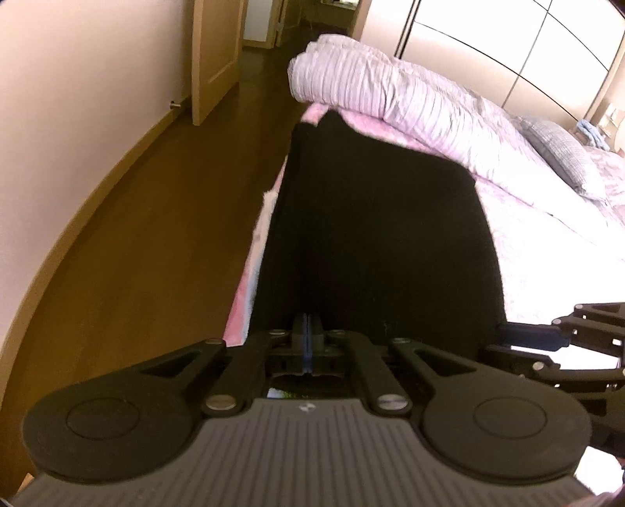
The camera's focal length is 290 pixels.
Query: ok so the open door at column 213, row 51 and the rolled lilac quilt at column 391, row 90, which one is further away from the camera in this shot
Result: the open door
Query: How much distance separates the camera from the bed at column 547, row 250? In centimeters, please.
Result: 56 cm
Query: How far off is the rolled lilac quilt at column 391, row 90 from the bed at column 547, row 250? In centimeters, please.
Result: 56 cm
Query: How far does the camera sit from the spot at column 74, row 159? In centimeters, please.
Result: 78 cm
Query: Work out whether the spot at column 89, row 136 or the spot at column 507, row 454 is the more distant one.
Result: the spot at column 89, row 136
